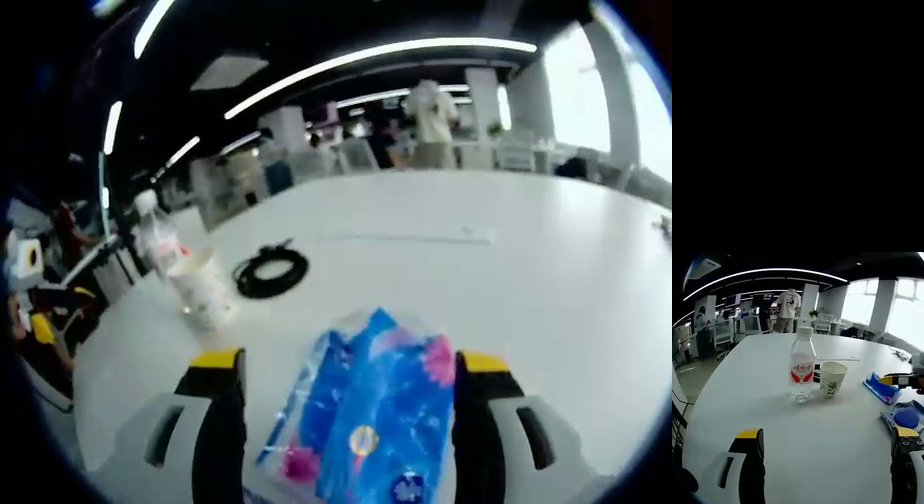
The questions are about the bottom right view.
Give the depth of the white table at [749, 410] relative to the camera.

25.0 centimeters

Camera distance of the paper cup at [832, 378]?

25.6 centimeters

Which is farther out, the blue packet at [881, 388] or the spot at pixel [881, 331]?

the spot at pixel [881, 331]

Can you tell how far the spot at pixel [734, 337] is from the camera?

224.9 centimeters

